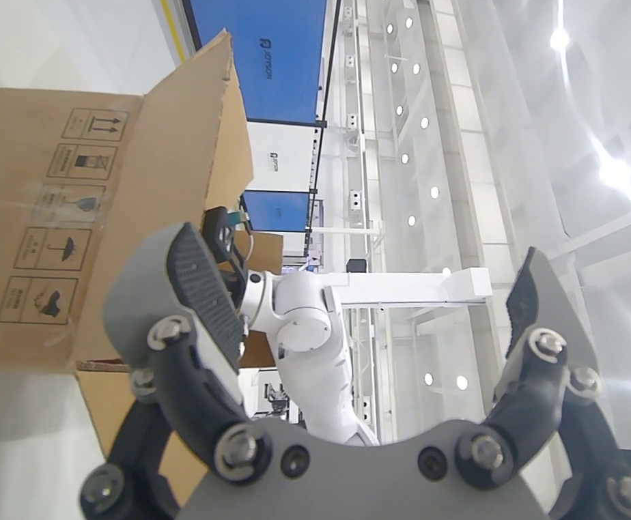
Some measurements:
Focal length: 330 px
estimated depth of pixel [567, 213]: 391 cm
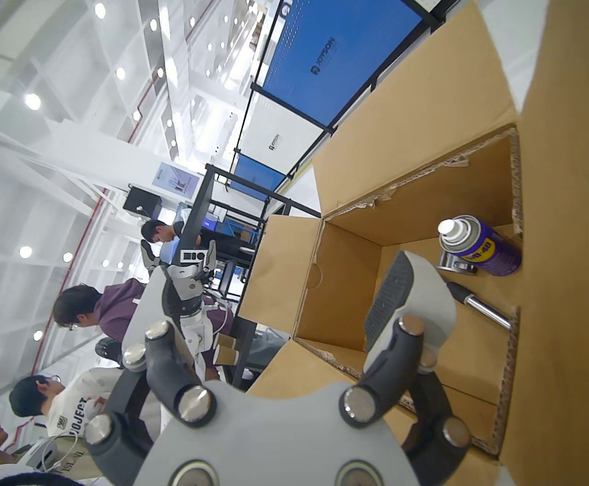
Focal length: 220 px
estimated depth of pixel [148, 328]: 8 cm
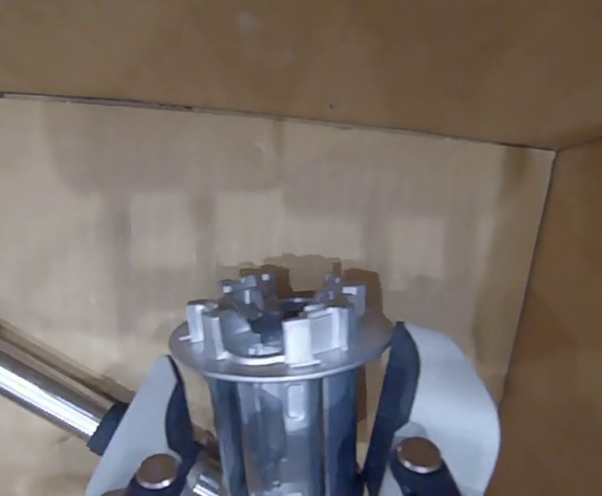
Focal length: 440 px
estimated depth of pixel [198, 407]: 15 cm
